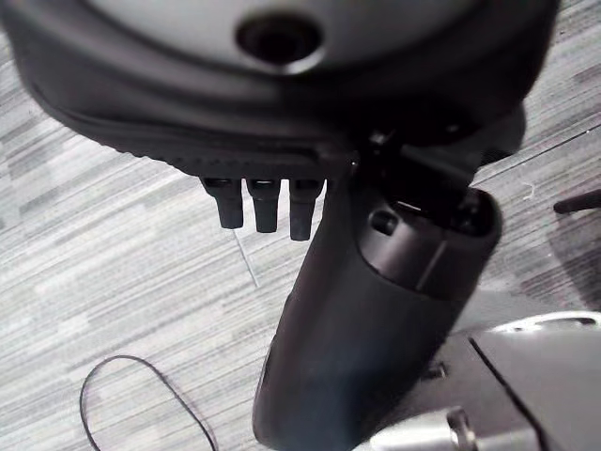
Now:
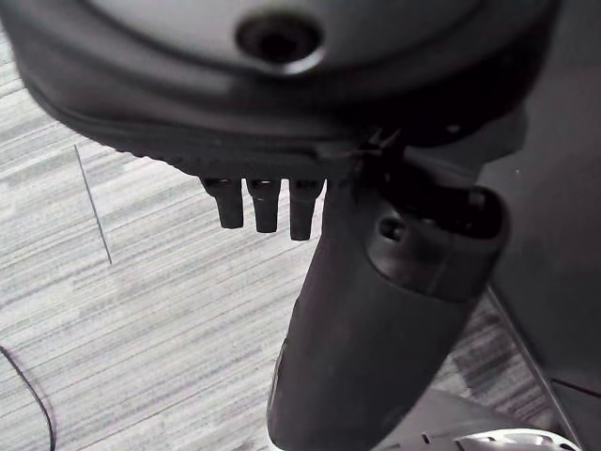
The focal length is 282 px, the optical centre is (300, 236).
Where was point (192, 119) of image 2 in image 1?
on the gripper
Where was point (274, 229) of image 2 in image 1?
on the gripper
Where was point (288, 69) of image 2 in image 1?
on the gripper
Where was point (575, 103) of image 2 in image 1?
hidden
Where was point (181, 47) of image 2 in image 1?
on the gripper
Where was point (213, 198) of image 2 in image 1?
moved
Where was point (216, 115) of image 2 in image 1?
on the gripper
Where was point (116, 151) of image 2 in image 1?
on the gripper
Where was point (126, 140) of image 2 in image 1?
on the gripper
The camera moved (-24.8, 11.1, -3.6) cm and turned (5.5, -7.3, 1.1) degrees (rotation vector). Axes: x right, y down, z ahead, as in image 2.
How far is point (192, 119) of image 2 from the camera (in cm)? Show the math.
In image 1: it moves with the camera, so can't triangulate
Estimated depth ≈ 5.0 cm
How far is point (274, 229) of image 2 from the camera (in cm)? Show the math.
In image 1: it moves with the camera, so can't triangulate
Estimated depth ≈ 8.7 cm
